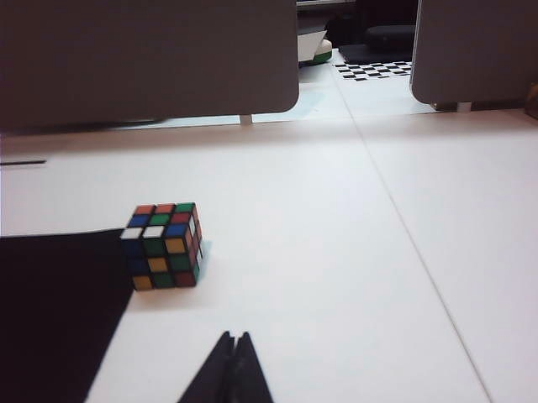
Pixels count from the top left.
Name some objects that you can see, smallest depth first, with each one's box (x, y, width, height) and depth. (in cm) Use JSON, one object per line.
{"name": "Rubik's cube", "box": [120, 202, 83, 88], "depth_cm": 32.6}
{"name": "black mat", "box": [0, 230, 132, 173], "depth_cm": 34.6}
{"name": "gray divider panel", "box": [411, 0, 127, 103], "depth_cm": 63.7}
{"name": "gray divider panel", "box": [0, 0, 298, 128], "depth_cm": 65.4}
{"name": "black and white checkerboard", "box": [334, 61, 78, 20], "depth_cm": 101.2}
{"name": "black mat", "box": [339, 44, 74, 21], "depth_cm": 117.0}

